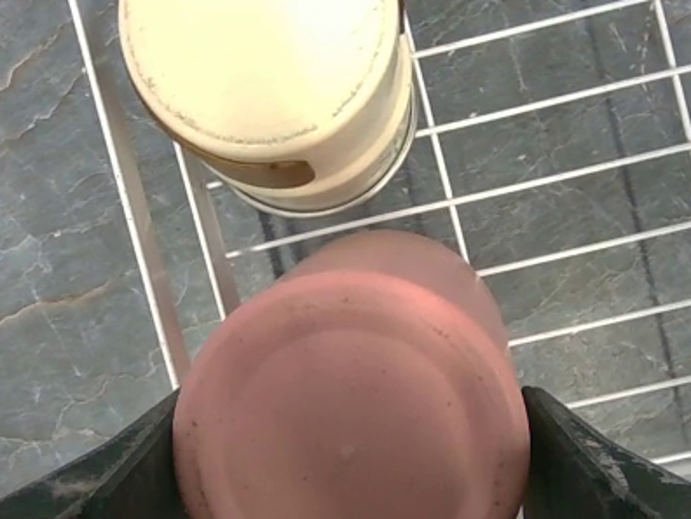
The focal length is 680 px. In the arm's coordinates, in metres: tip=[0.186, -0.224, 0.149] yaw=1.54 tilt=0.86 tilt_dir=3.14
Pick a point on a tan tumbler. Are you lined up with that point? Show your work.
Tan tumbler: pixel (351, 423)
Where the gripper would land, going straight down: (361, 404)
Error right in the image ≈ 0.000 m
Error up in the image ≈ 0.003 m
Image right, in the arm's axes = (cos(yaw), sin(yaw)) = (cos(1.54), sin(1.54)) = (0.031, 1.000)
Image up, in the arm's axes = (-sin(yaw), cos(yaw)) = (-1.000, 0.031)
Move = error right · image right + error up · image up = 0.000 · (0.031, 1.000) + 0.003 · (-1.000, 0.031) = (-0.003, 0.000) m
Goal = tip + move = (0.186, -0.224) + (-0.003, 0.000) = (0.183, -0.224) m
Distance to move = √((-0.003)² + 0.000²) = 0.003 m
Lined up (within 0.02 m)? 0.003 < 0.02, so yes
